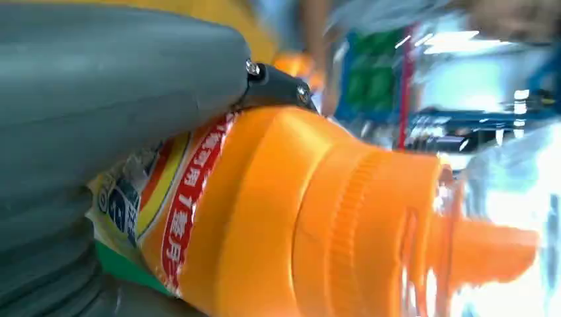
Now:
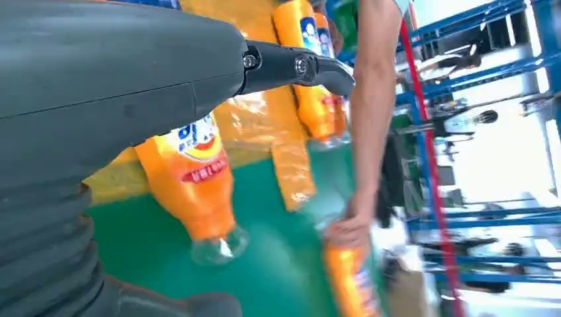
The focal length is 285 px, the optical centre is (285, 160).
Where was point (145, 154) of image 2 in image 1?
hidden
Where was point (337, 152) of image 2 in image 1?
hidden
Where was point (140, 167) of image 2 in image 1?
hidden
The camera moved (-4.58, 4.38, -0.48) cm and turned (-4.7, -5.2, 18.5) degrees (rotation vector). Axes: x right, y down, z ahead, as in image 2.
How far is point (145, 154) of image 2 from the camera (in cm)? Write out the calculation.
Same point in image 1: hidden, so can't triangulate
Depth by eye ≈ 25.7 cm
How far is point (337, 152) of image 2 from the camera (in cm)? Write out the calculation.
Same point in image 1: hidden, so can't triangulate
Depth by eye ≈ 77.3 cm
